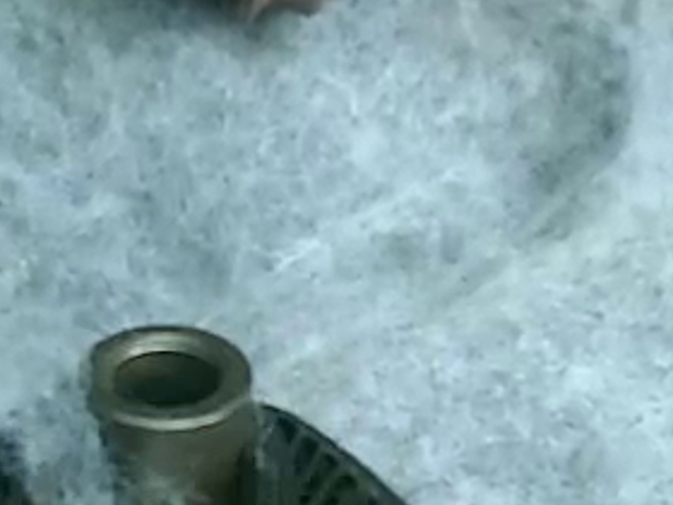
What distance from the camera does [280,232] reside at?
13.8cm

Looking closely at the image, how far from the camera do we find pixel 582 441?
14.8cm

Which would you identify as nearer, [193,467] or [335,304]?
[193,467]

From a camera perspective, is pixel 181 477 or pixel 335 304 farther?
pixel 335 304

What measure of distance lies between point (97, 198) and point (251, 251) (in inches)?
0.82

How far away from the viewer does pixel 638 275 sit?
0.469ft

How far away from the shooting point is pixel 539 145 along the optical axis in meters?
0.137

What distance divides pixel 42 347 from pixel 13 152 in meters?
0.026

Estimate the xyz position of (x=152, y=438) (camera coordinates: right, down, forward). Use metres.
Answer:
(-0.018, 0.018, 0.103)

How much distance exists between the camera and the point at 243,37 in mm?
131

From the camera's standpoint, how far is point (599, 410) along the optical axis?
0.147 m

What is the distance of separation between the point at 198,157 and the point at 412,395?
0.140 ft

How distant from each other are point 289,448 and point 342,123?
4.1cm

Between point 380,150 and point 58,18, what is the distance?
4.3 cm

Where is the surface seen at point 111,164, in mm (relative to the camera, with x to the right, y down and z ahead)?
(-28, -11, 134)

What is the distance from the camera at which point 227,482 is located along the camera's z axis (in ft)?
0.359

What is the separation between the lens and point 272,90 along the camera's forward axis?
13.3 cm

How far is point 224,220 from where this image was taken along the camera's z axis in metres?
0.137

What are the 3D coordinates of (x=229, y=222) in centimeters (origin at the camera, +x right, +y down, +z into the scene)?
(-1.4, -0.4, 13.7)
